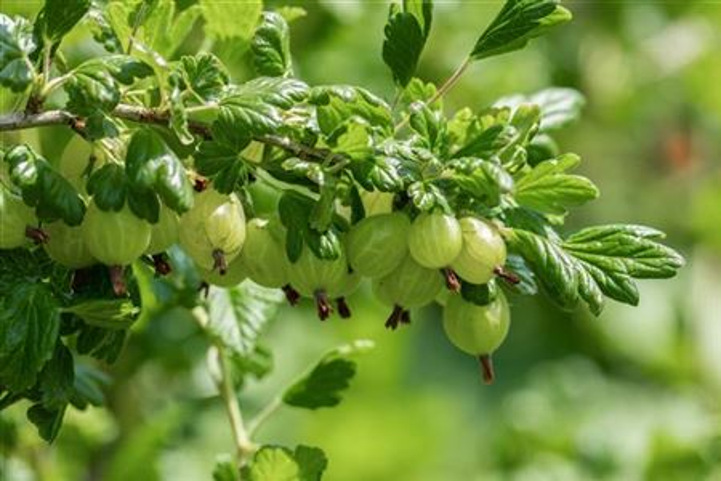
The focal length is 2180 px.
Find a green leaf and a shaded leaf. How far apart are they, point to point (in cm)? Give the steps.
Green leaf: at (596, 263), depth: about 51.1 cm
Shaded leaf: at (327, 377), depth: about 63.0 cm
Gap across the image: about 7.3 cm
Depth gap = 63.0 - 51.1 = 11.9 cm
Total distance = sqrt(gap across the image^2 + depth gap^2) = sqrt(7.3^2 + 11.9^2) = 14.0 cm
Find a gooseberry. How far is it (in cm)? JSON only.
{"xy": [114, 239], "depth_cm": 48.1}
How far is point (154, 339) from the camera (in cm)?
74.0
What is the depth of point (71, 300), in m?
0.505
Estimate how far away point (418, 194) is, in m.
0.496
